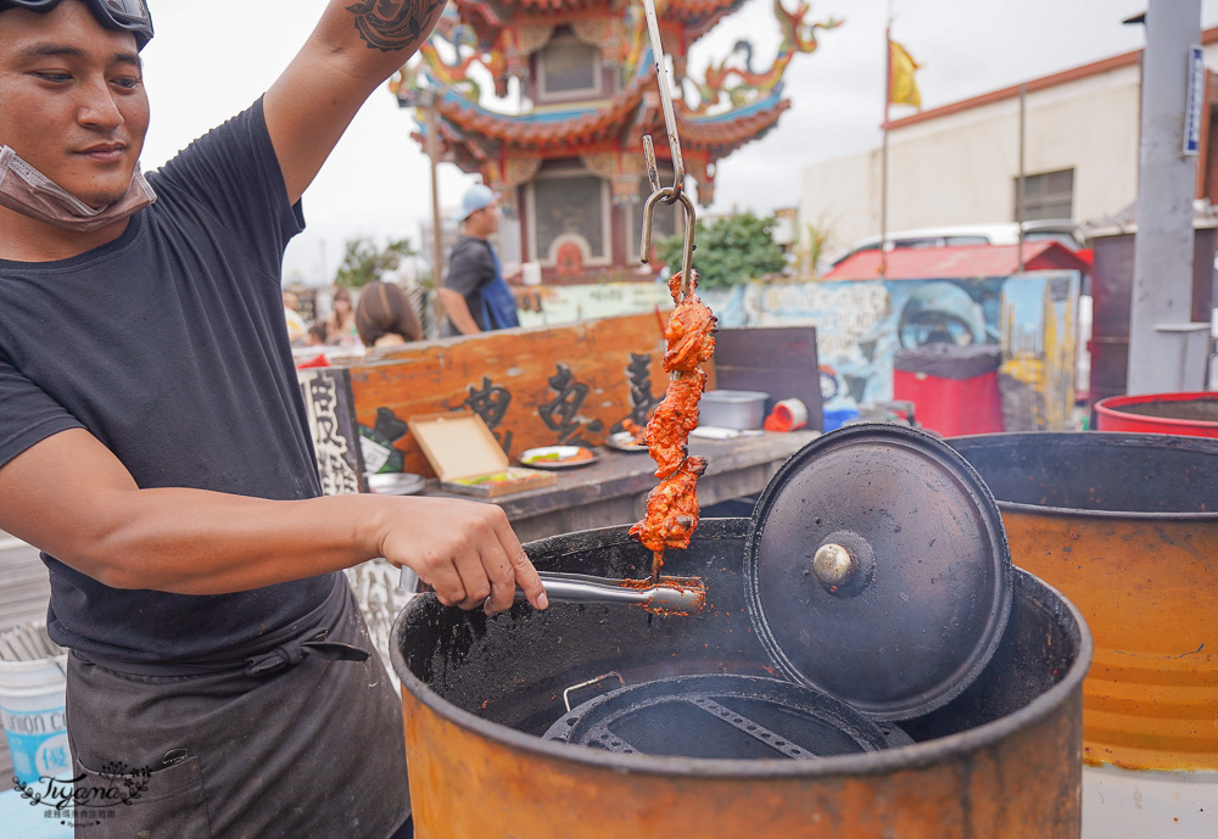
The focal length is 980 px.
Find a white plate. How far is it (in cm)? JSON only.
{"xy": [556, 457], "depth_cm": 255.0}
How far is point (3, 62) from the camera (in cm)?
109.6
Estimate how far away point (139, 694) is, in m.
1.24
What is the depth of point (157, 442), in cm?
118.8
